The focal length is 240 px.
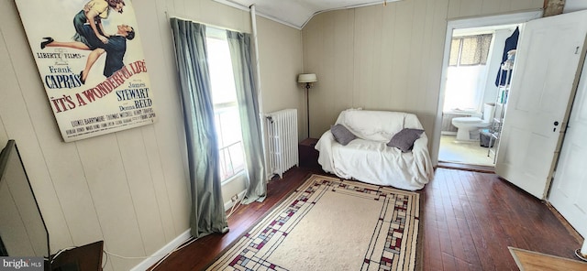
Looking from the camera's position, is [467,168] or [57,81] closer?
[57,81]

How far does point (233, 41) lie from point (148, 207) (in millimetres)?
1670

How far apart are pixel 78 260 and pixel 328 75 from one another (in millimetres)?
3546

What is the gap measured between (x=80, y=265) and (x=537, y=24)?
14.3 feet

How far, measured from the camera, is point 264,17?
115 inches

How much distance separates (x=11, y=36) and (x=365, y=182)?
3.21m

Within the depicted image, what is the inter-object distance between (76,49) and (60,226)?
1010 millimetres

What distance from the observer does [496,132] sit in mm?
4039

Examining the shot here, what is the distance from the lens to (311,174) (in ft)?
11.4

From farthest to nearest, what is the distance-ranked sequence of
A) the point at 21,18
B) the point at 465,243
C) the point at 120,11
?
the point at 465,243 > the point at 120,11 > the point at 21,18

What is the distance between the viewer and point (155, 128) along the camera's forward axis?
5.90 feet

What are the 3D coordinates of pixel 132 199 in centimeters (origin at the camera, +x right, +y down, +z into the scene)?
(-116, 46, 172)

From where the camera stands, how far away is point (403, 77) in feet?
11.3

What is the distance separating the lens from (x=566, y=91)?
230 cm

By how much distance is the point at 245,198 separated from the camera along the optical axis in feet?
9.27

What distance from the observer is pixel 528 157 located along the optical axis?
8.87 feet

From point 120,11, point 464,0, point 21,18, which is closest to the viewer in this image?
point 21,18

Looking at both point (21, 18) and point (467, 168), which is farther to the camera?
point (467, 168)

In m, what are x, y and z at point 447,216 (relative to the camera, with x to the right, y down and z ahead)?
(1.54, 0.81, 2.38)

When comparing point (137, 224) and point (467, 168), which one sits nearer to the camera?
point (137, 224)

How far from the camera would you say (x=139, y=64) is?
1.64 metres

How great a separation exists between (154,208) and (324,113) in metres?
2.92

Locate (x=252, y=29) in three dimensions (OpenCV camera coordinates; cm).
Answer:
(-46, -120, 269)
